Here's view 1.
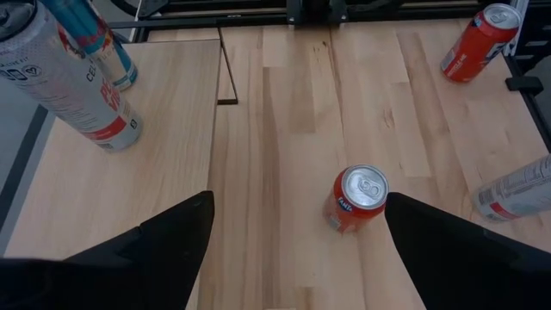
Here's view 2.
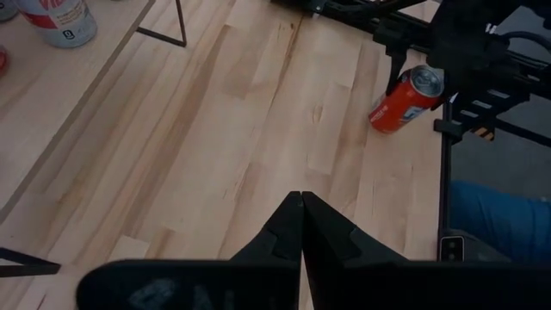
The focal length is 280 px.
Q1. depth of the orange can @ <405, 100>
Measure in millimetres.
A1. about 421mm

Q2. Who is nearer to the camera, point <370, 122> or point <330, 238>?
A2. point <330, 238>

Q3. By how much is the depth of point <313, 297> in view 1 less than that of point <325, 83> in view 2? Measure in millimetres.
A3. 160mm

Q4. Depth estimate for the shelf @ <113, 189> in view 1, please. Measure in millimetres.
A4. about 298mm

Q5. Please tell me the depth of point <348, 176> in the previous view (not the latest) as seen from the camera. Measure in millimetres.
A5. about 323mm

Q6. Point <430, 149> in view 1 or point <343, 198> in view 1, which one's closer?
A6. point <343, 198> in view 1

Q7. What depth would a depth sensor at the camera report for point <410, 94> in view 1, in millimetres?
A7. about 515mm

